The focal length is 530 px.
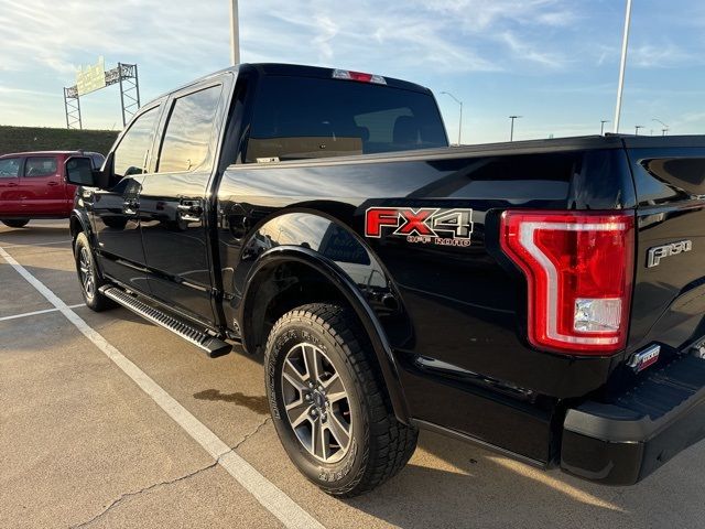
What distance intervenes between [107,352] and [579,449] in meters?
3.89

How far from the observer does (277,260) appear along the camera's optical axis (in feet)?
8.24

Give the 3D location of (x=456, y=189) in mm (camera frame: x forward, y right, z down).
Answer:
(1745, 345, -250)

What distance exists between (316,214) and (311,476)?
1.23 m

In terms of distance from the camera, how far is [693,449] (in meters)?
2.82

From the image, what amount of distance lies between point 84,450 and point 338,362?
1661 millimetres

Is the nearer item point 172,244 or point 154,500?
point 154,500

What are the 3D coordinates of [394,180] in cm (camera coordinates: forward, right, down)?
(197, 16, -32)

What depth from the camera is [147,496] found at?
97.0 inches

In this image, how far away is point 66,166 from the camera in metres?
4.57

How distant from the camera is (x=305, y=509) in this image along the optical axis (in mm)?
2361

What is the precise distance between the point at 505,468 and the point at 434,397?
1.05m

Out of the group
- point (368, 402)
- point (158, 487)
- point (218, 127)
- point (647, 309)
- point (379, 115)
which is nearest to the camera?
point (647, 309)

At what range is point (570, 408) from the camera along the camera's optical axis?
159 centimetres

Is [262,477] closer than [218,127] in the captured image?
Yes

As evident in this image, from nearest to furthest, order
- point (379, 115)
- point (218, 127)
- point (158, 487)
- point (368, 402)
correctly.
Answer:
point (368, 402)
point (158, 487)
point (218, 127)
point (379, 115)

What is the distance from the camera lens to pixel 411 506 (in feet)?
7.79

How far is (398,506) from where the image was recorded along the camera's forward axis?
237 cm

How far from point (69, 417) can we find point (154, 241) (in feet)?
4.03

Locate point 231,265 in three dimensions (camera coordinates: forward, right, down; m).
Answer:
(2.91, -0.67, 0.00)

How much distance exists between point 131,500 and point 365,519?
1084mm

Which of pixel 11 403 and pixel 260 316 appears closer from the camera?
pixel 260 316

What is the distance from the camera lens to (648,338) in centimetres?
175
